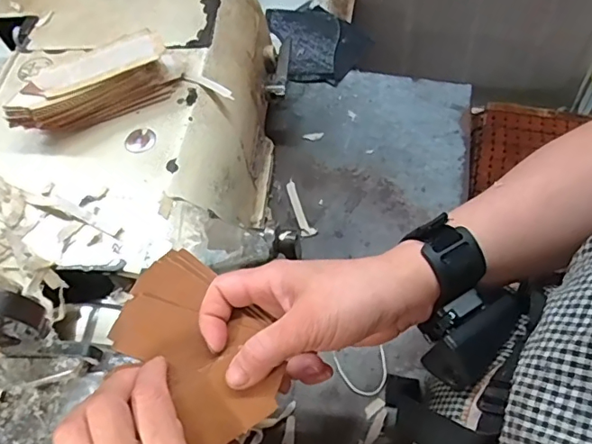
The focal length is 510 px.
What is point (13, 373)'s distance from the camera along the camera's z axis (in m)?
0.315

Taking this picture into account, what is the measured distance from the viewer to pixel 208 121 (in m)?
0.430

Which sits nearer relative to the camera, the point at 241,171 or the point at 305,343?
the point at 305,343

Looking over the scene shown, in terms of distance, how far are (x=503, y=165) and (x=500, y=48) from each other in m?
0.175

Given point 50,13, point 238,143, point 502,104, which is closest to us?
point 238,143

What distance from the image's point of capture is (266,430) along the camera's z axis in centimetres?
42.9

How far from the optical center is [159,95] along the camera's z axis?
0.431 metres

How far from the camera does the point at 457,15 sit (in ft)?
2.311

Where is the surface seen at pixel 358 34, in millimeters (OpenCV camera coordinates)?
(78, -235, 634)

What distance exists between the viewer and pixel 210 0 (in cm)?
49.2

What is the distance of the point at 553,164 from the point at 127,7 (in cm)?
41.4

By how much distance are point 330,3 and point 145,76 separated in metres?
0.336

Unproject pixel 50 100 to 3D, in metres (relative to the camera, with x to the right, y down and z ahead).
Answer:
(-0.186, -0.092, 0.397)

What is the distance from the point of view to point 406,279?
0.292m

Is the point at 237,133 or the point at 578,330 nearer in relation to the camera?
the point at 578,330

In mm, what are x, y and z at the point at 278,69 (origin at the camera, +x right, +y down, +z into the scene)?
(-18, -162, 545)

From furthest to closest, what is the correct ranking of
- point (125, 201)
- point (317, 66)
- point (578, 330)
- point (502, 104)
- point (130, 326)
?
point (502, 104)
point (317, 66)
point (125, 201)
point (130, 326)
point (578, 330)

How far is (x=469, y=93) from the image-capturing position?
576mm

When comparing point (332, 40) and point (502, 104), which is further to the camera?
point (502, 104)

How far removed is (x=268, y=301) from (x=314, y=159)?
0.263 metres

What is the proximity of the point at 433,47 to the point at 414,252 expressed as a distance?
1.822 ft

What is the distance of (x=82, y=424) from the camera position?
0.273 metres

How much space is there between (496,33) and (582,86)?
179 mm
